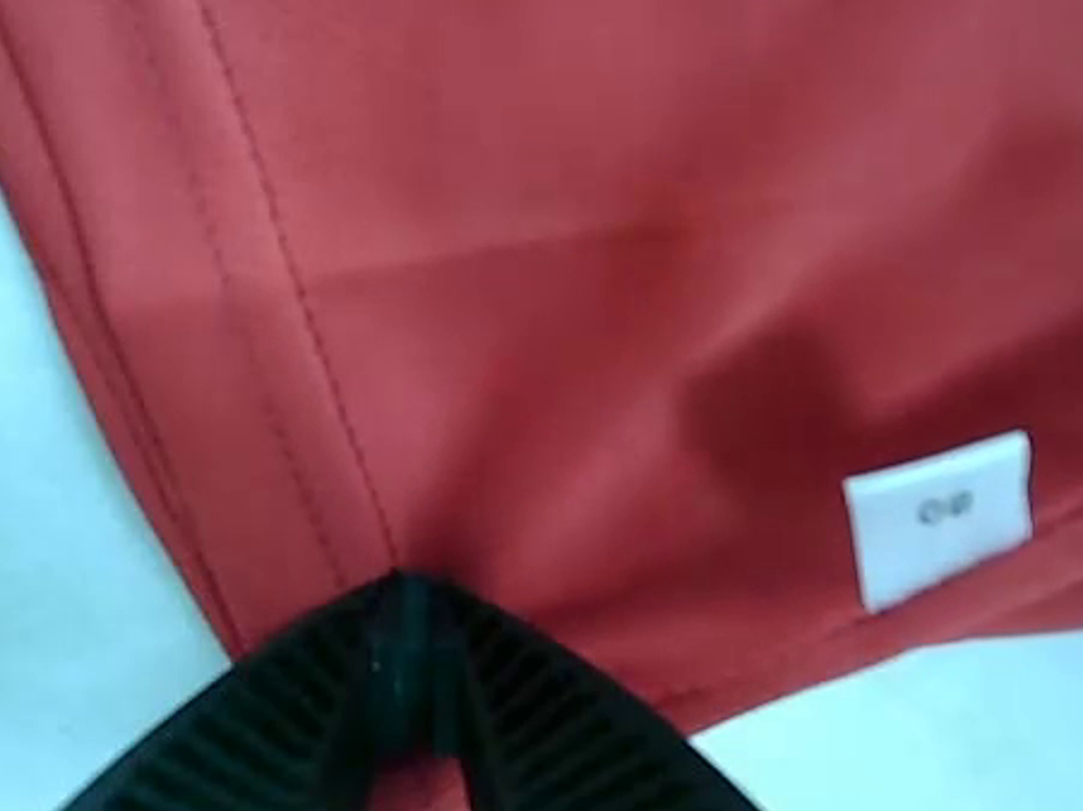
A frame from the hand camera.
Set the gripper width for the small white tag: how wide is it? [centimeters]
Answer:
Approx. 1.9 cm.
